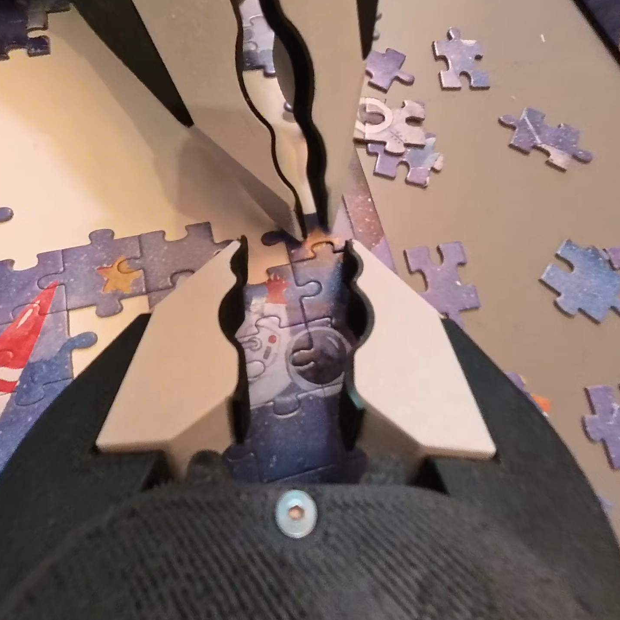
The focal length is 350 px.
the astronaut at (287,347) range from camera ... 148 millimetres
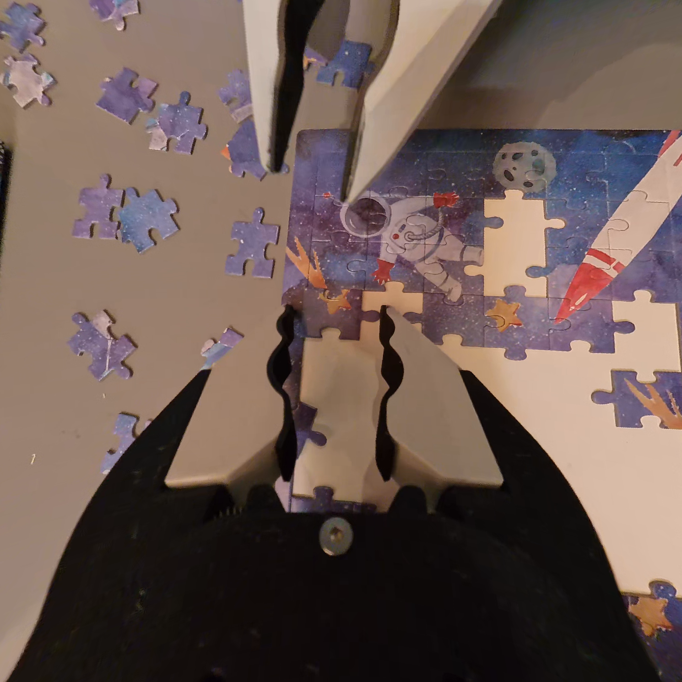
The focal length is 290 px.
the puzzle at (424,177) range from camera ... 162 millimetres
